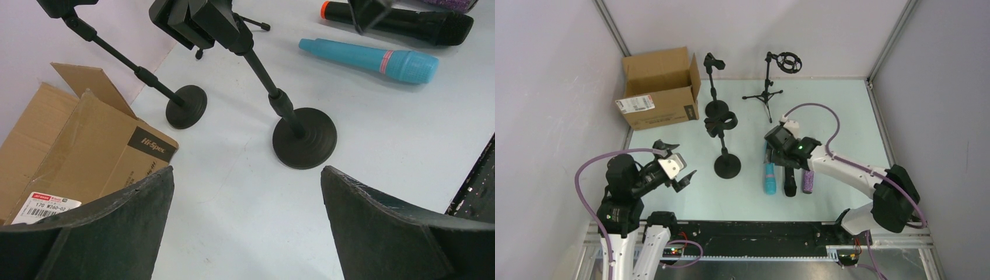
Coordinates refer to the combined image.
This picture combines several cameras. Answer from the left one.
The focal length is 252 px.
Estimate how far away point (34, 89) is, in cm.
54.9
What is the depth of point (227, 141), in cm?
50.5
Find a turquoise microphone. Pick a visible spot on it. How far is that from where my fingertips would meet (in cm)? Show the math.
Where the fingertips would meet: at (246, 172), depth ≈ 14.9 cm
Turquoise microphone: at (373, 58), depth ≈ 39.9 cm
Ahead = object depth - fingertip depth = 39.9 - 14.9 = 25.0 cm
Right of the fingertips ≈ 20.1 cm
Down from the fingertips ≈ -15.0 cm
Straight-line distance = sqrt(ahead^2 + right^2 + down^2) = sqrt(25.0^2 + 20.1^2 + (-15.0)^2) = 35.4 cm
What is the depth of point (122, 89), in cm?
68.6
